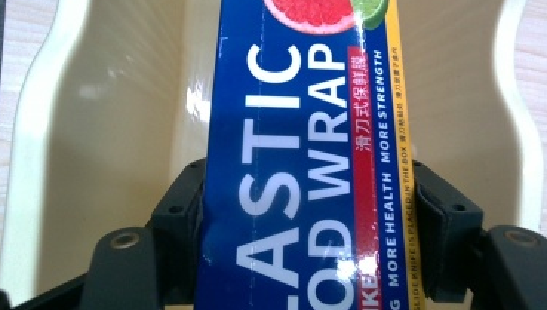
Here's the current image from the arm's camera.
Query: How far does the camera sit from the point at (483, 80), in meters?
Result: Close to 0.131 meters.
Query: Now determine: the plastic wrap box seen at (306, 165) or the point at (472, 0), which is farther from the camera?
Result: That would be the point at (472, 0).
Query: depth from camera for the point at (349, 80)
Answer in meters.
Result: 0.092 meters.
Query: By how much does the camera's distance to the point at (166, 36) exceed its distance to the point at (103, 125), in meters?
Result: Approximately 0.077 meters.
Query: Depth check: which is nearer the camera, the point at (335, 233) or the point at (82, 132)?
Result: That would be the point at (335, 233).
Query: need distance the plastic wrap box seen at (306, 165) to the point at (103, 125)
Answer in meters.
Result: approx 0.086 meters
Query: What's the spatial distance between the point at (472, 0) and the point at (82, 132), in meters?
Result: 0.170 meters or so.
